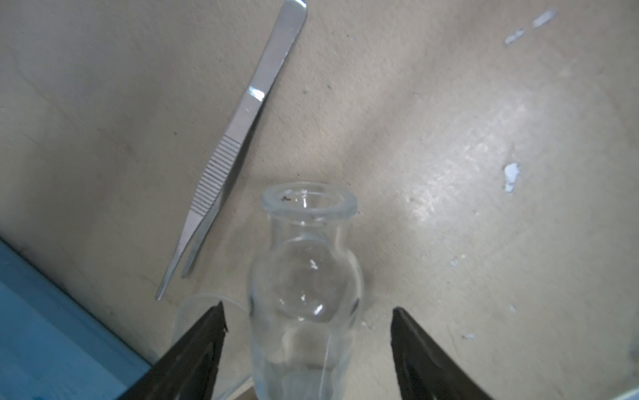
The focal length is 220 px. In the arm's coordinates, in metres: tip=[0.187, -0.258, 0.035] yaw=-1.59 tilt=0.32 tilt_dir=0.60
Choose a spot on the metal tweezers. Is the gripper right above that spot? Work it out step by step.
Metal tweezers: pixel (218, 178)
Going straight down, the gripper lands at: (313, 287)
Error right in the picture ≈ -0.039 m
Error up in the picture ≈ 0.055 m
Picture right, in the arm's axes = (cos(yaw), sin(yaw)) = (cos(-1.59), sin(-1.59)) = (-0.019, -1.000)
Picture up, in the arm's axes = (-sin(yaw), cos(yaw)) = (1.000, -0.019)
Move = error right · picture right + error up · picture up = -0.039 · (-0.019, -1.000) + 0.055 · (1.000, -0.019) = (0.056, 0.038) m
New position = tip + move = (0.187, -0.258) + (0.056, 0.038) = (0.243, -0.220) m
Distance to move = √(0.056² + 0.038²) = 0.068 m
Lined up (within 0.02 m)? 0.068 ≥ 0.02, so no
